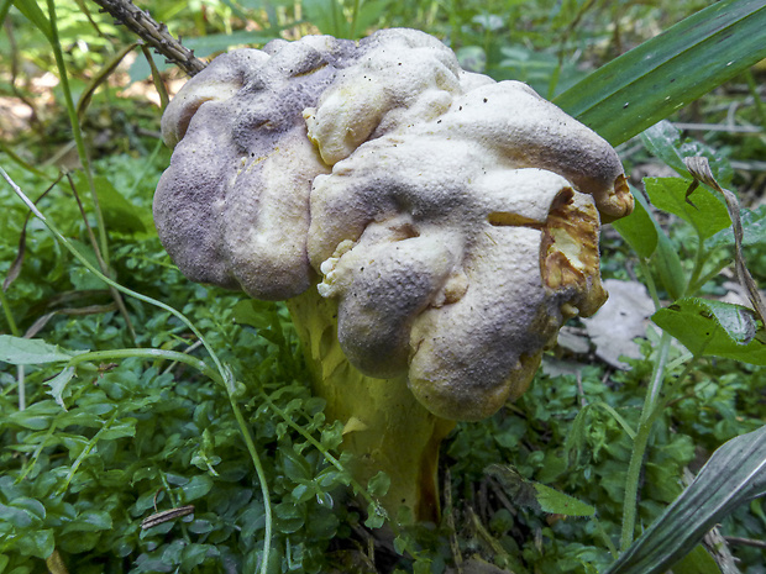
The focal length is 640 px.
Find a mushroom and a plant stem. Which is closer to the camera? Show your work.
Mushroom: at (392, 226), depth ≈ 12.7 cm
Plant stem: at (643, 443), depth ≈ 15.6 cm
Compare the depths: 12.7 < 15.6
Closer: mushroom
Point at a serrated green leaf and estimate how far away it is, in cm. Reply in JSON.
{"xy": [691, 214], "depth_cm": 15.9}
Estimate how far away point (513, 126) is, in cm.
12.8
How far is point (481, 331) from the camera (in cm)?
11.5
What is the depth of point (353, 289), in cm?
12.3
